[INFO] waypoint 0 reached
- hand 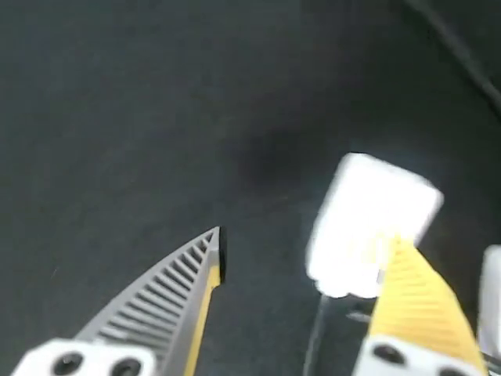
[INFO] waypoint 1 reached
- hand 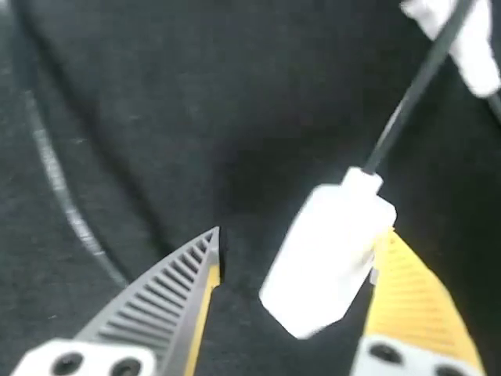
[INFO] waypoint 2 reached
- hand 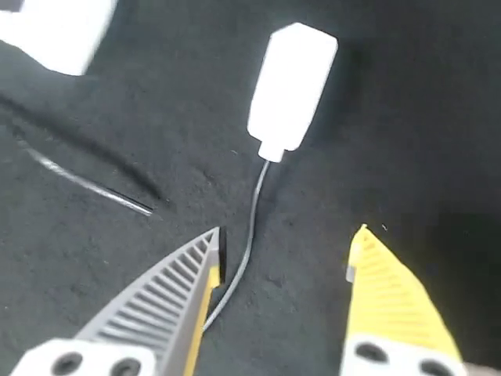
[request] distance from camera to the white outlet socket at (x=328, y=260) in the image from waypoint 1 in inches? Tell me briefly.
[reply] Estimated at 4.3 inches.
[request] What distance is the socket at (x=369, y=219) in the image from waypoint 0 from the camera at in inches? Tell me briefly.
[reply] Somewhere near 5.3 inches.
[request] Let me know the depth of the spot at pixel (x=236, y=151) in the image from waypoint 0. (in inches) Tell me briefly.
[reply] I'd estimate 5.8 inches.
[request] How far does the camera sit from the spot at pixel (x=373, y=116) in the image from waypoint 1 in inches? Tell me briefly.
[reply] It's roughly 5.0 inches from the lens.
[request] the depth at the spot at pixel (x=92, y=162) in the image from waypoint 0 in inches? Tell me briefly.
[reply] Estimated at 6.2 inches.
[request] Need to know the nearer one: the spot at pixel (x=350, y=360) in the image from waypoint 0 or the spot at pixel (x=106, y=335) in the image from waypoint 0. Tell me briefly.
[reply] The spot at pixel (x=106, y=335) in the image from waypoint 0 is the nearer one.
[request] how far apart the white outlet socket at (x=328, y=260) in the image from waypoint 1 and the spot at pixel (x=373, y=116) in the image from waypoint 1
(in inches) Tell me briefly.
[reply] I'd say 2.1 inches.
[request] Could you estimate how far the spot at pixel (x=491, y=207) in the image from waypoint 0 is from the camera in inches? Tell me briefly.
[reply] I'd say 5.5 inches.
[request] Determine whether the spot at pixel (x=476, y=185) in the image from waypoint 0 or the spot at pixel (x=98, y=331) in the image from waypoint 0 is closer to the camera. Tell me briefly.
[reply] the spot at pixel (x=98, y=331) in the image from waypoint 0
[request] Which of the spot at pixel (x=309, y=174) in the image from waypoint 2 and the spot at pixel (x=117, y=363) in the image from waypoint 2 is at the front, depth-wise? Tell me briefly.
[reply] Looks like the spot at pixel (x=117, y=363) in the image from waypoint 2.
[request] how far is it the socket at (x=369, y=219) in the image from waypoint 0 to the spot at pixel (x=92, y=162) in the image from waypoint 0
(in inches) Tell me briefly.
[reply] It comes to 4.6 inches.
